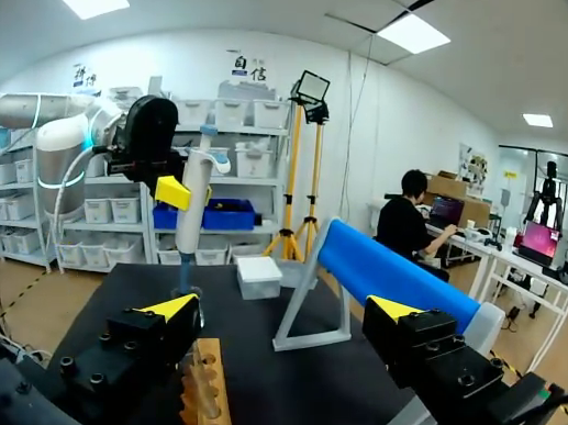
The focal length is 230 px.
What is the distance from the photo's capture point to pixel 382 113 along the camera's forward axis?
2609 millimetres

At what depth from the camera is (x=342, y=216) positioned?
9.018 ft

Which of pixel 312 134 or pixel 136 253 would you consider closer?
pixel 136 253

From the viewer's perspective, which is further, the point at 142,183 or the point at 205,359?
the point at 142,183

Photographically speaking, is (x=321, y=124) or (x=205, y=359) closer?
(x=205, y=359)

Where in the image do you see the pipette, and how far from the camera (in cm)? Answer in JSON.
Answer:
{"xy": [191, 197], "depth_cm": 22.2}

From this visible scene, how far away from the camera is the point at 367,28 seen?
5.540ft

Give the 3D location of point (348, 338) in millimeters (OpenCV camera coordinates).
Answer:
(138, 267, 426)

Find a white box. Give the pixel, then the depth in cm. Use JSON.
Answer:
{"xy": [257, 277], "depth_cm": 56.2}

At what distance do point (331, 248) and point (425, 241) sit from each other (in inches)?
52.34

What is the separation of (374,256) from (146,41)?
293.2 cm

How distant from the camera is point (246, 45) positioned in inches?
79.60

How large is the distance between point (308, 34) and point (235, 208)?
2083mm

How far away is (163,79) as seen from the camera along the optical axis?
1.885 meters

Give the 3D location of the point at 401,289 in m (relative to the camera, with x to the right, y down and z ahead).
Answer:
(0.109, 0.071, 0.187)

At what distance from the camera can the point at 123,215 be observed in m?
1.684

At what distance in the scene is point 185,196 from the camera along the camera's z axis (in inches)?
8.48

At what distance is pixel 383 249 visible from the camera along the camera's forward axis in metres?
0.234

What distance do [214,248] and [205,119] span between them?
1.153 meters
